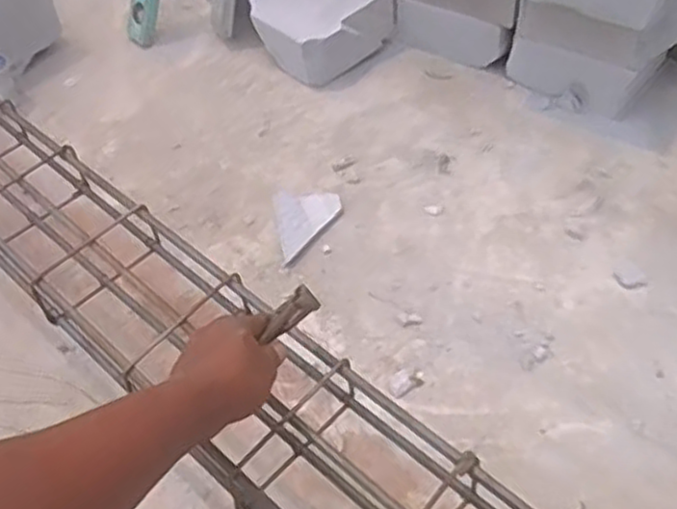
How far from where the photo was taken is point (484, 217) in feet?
3.940

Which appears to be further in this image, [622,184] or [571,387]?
[622,184]

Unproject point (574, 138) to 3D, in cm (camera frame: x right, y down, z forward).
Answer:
(40.6, -20.0, 130.9)

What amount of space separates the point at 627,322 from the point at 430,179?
0.382m

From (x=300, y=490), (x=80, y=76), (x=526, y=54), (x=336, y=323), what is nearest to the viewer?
(x=300, y=490)

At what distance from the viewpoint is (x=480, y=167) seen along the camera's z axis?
50.33 inches

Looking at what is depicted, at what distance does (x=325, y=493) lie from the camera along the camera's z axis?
2.941ft

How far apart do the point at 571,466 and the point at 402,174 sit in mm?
543

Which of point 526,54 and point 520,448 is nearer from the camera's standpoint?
point 520,448

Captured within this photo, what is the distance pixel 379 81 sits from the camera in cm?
147.5

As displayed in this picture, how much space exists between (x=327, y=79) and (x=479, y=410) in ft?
2.455

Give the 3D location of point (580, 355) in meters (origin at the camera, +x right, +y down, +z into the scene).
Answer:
(0.318, 0.132, 1.013)

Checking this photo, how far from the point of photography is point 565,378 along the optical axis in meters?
0.992

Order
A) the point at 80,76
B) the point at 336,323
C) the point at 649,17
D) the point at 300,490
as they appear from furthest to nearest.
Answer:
1. the point at 80,76
2. the point at 649,17
3. the point at 336,323
4. the point at 300,490

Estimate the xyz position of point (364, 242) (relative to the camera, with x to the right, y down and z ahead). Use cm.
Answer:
(4.0, -1.9, 115.9)

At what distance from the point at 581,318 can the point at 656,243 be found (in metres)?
0.202

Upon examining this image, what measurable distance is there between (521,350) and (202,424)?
2.035 ft

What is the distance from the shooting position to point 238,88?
4.746 ft

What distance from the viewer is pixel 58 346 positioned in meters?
1.045

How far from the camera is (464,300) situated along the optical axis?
108.5cm

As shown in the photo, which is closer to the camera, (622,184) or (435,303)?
(435,303)

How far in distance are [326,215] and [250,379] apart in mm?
676

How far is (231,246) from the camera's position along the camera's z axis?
3.819 feet
